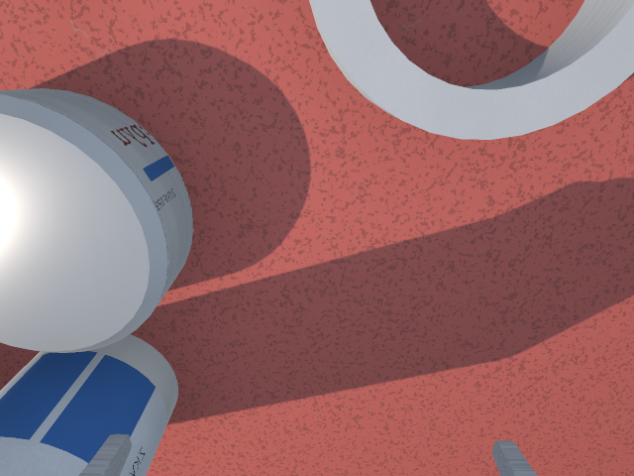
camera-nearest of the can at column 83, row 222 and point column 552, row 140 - the can at column 83, row 222
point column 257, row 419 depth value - 18.8 centimeters
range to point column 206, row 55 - 12.2 centimeters
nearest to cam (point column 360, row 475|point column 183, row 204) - point column 183, row 204
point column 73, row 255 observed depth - 11.2 centimeters
